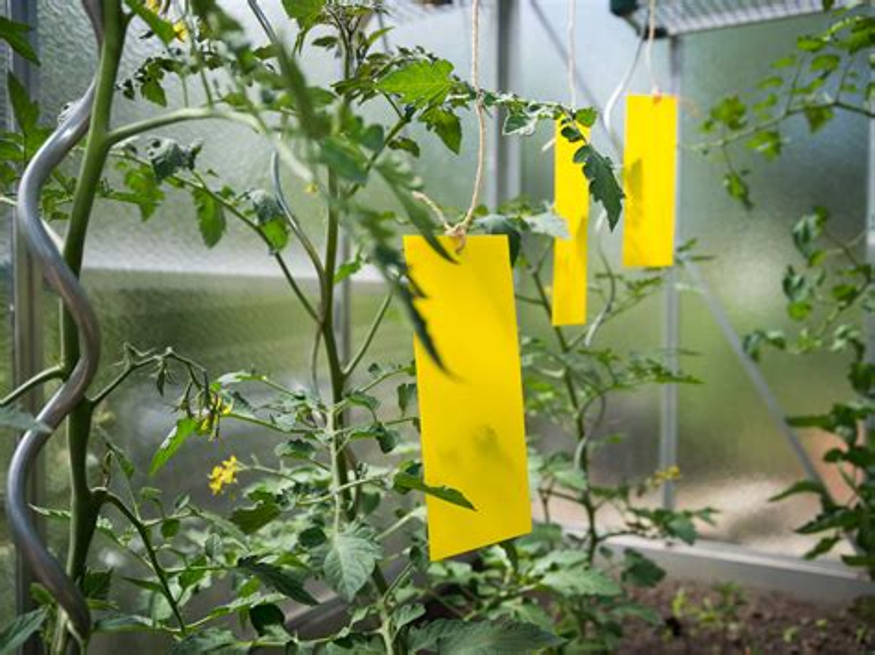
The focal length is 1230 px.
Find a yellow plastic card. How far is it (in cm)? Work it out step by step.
Pixel: (471, 393)
Edges: (467, 238), (479, 545)
Span in pixels = √((479 − 467)² + (545 − 238)²) = 307 px
Physical span ≈ 23.7 cm
Distance from the camera = focal length × physical span / span in pixels = 1230 × 23.7 / 307 = 95.0 cm
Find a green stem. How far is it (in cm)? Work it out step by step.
Pixel: (148, 550)
Edges: (107, 489), (185, 633)
Span in pixels = √((185 − 107)² + (633 − 489)²) = 164 px
Physical span ≈ 11.6 cm
Distance from the camera = focal length × physical span / span in pixels = 1230 × 11.6 / 164 = 87.0 cm
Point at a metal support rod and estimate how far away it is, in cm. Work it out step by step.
Pixel: (671, 320)
Edges: (667, 508), (678, 39)
Span in pixels = √((678 − 667)² + (508 − 39)²) = 469 px
Physical span ≈ 89.9 cm
Distance from the camera = focal length × physical span / span in pixels = 1230 × 89.9 / 469 = 235.8 cm
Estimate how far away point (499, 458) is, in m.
0.962
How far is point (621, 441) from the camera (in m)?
2.377
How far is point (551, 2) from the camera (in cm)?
230.1
